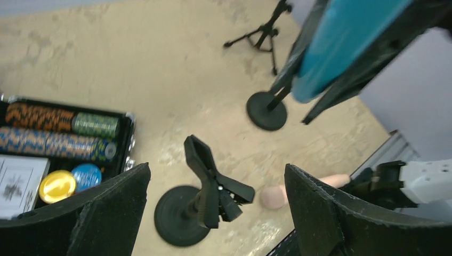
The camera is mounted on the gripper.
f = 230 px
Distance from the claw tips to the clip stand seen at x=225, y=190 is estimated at 5.2 cm.
